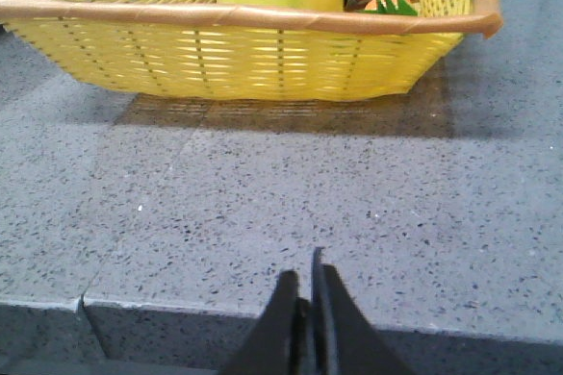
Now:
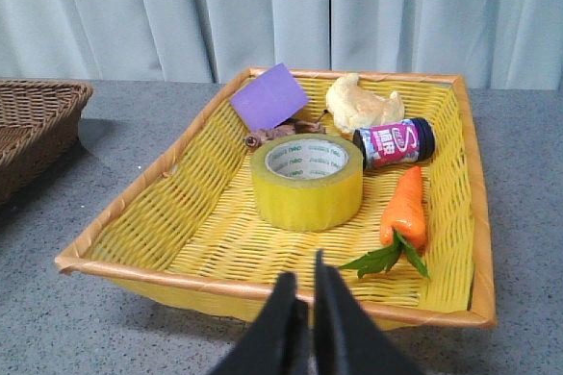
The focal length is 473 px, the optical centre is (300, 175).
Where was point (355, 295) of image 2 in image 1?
on the gripper
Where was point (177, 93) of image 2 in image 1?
out of view
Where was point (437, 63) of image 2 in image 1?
out of view
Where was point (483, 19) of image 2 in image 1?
out of view
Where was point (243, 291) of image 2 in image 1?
[192, 17]
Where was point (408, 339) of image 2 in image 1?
[395, 117]
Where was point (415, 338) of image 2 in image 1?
[403, 116]
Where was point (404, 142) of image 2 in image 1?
out of view
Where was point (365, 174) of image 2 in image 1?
[347, 12]
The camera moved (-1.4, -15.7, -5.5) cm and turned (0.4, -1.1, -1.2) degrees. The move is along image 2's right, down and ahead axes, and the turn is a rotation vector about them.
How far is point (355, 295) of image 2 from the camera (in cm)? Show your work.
Match in image 1: it moves with the camera, so can't triangulate
Estimated depth ~ 9.6 cm
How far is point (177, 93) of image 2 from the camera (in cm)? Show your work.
Match in image 1: out of view, so can't triangulate
Estimated depth ~ 75.7 cm
